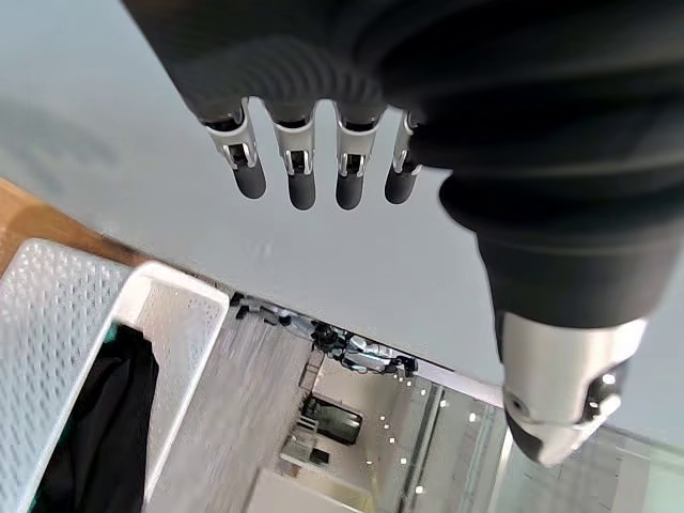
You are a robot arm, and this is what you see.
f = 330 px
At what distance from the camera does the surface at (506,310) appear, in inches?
3.2

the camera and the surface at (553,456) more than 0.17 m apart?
No

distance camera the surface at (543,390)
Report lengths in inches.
3.6

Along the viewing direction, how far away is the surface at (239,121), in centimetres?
10.2

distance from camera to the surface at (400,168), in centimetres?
15.0

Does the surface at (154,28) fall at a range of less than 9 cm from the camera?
Yes

